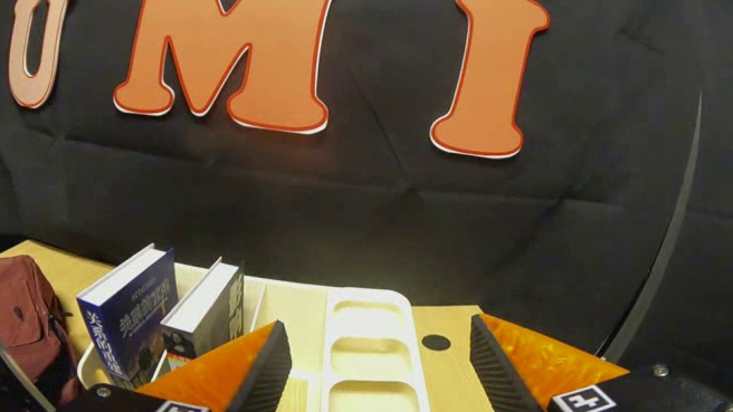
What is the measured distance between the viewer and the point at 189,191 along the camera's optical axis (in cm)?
55.9

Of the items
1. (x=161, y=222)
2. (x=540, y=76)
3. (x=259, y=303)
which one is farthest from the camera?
(x=161, y=222)

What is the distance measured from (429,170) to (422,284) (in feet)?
0.921

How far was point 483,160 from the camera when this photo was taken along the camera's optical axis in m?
0.565

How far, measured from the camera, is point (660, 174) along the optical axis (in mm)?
618

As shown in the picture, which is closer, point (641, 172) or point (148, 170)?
point (148, 170)

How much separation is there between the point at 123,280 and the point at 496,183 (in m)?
0.560

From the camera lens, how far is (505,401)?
3.81 inches

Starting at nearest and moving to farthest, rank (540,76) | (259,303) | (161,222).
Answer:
(259,303)
(540,76)
(161,222)

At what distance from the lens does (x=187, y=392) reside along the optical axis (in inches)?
3.49

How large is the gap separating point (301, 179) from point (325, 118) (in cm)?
11.4

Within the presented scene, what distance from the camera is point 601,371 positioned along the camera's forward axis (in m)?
0.087

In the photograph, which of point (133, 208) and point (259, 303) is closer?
point (259, 303)

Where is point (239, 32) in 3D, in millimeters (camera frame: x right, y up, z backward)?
(-185, 279, -444)

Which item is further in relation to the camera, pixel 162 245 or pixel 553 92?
pixel 162 245

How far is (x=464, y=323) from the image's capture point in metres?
0.681

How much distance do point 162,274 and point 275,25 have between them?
404 mm

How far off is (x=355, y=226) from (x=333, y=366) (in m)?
0.316

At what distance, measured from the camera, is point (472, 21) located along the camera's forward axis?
47.0cm

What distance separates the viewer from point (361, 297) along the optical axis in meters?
0.432

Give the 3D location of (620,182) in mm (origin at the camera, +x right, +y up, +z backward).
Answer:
(526, 39, -618)

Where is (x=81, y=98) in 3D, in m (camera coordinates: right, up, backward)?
(-0.506, 0.196, -0.466)

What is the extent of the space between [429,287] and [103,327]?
0.592m
